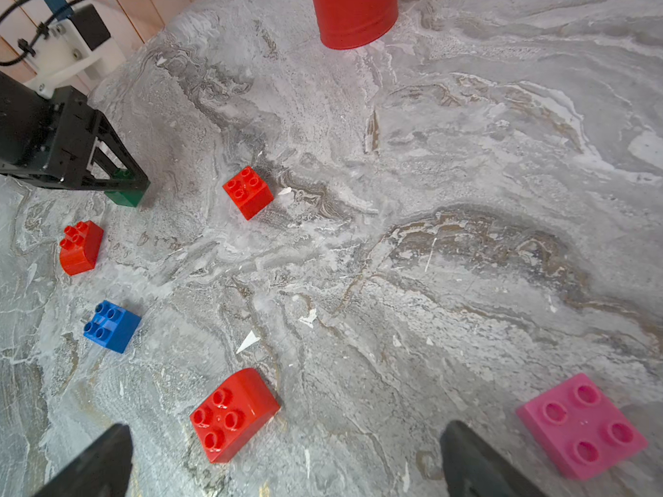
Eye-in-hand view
The spot at (275,404) is how far from the camera in cm?
=> 20.8
Which lies at a shorter distance from the camera: the spot at (614,474) or the spot at (637,124)?
=> spot at (614,474)
Tell me the distance from the viewpoint to the spot at (640,194). Measure in cm.
=> 23.1
Which is at less depth: the spot at (523,167) or the spot at (595,390)?
=> spot at (595,390)
what is distance of the spot at (349,40) to the camera
Measure in cm.
=> 38.3
Could you tell me how far apart the spot at (275,404) and the spot at (637,124) really are in cm?
=> 30.5
